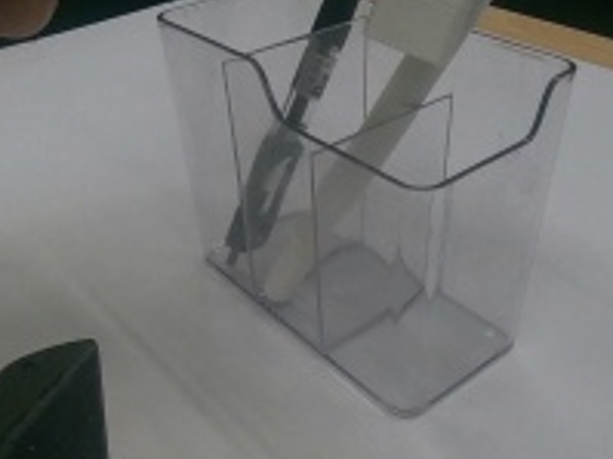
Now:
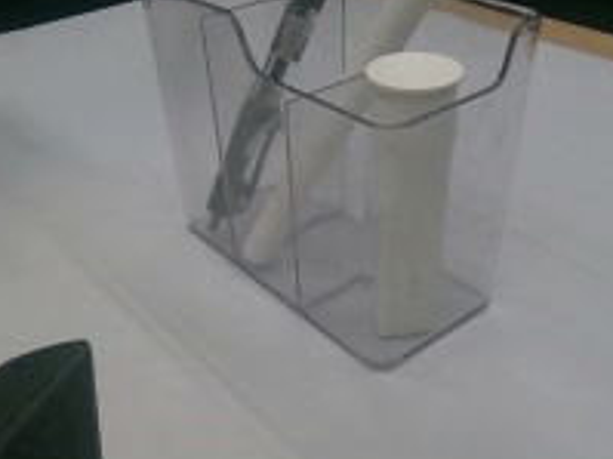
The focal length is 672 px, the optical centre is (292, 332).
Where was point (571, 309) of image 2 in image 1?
[596, 349]
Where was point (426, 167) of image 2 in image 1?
[455, 221]
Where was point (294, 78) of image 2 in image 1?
[315, 118]
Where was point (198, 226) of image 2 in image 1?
[216, 259]
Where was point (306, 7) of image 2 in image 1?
[327, 45]
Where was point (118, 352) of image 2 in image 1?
[132, 392]
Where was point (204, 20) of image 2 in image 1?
[226, 64]
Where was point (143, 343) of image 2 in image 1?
[162, 384]
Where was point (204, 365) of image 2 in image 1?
[225, 408]
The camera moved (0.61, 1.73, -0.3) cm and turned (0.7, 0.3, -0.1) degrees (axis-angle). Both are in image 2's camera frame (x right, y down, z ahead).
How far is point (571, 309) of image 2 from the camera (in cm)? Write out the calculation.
In image 1: (596, 349)
Lens distortion: small
Corrected for the turn = (596, 349) rotated by (-0.7, -0.3, 0.1) degrees = (592, 358)
Disparity in y = 358 - 309 = 49 px
Pixels from centre = 358 - 332 = 26 px
Depth = (focal length * move down - pixels from centre * move ahead) / disparity = (672 * 1.73 - 26 * (-0.3)) / 49 = (1162.56 - (-7.8)) / 49 = 1170.36 / 49 = 23.9 cm
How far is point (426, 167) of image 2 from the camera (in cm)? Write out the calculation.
In image 1: (455, 221)
Lens distortion: small
Corrected for the turn = (455, 221) rotated by (-0.7, -0.3, 0.1) degrees = (451, 230)
Disparity in y = 230 - 167 = 63 px
Pixels from centre = 230 - 332 = -102 px
Depth = (focal length * move down - pixels from centre * move ahead) / disparity = (672 * 1.73 - (-102) * (-0.3)) / 63 = (1162.56 - 30.6) / 63 = 1131.96 / 63 = 18.0 cm
